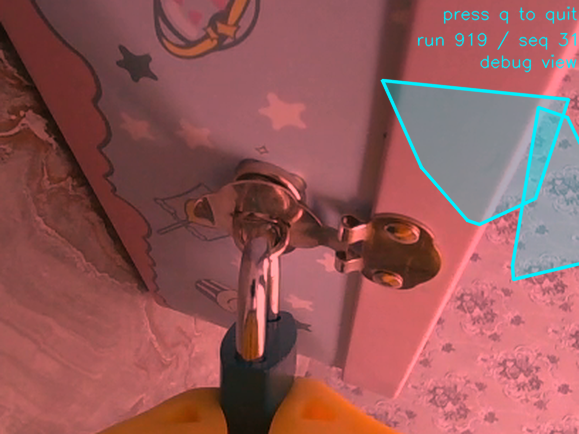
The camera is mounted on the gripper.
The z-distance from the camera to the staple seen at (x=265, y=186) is 7.7 centimetres.
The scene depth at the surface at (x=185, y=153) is 8.5 centimetres.
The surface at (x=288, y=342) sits 8.0 centimetres from the camera.
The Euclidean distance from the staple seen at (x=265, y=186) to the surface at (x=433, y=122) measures 2.5 centimetres.
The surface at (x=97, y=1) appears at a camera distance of 6.5 centimetres.
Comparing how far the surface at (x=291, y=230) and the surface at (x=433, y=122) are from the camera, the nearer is the surface at (x=433, y=122).
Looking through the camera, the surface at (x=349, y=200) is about 7.9 centimetres away.
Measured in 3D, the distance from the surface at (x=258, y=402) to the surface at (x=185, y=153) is 3.9 centimetres.
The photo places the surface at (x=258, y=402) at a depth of 8.0 centimetres.
